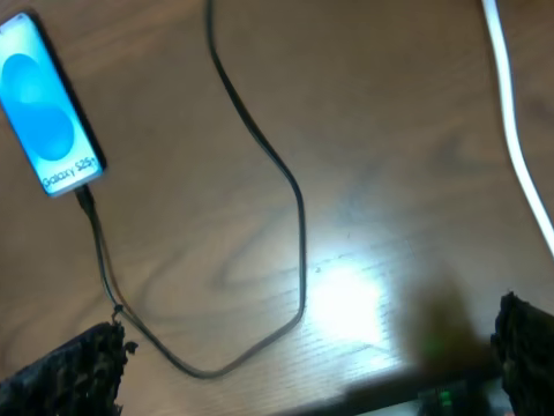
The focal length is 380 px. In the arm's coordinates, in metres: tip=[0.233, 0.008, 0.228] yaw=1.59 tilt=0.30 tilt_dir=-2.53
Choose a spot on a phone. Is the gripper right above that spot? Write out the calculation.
Phone: pixel (15, 57)
Spot straight below the gripper: (342, 199)
Gap right in the image ≈ -0.302 m
Gap up in the image ≈ 0.126 m
Image right, in the arm's axes = (cos(yaw), sin(yaw)) = (cos(1.59), sin(1.59)) = (-0.019, 1.000)
Image up, in the arm's axes = (-sin(yaw), cos(yaw)) = (-1.000, -0.019)
Move = gap right * image right + gap up * image up = -0.302 * (-0.019, 1.000) + 0.126 * (-1.000, -0.019) = (-0.120, -0.304) m
Target = tip + move = (0.233, 0.008) + (-0.120, -0.304) = (0.113, -0.296) m
Length of the move = sqrt((-0.120)^2 + (-0.304)^2) = 0.327 m
Lined up (within 0.02 m)? 0.327 >= 0.02, so no
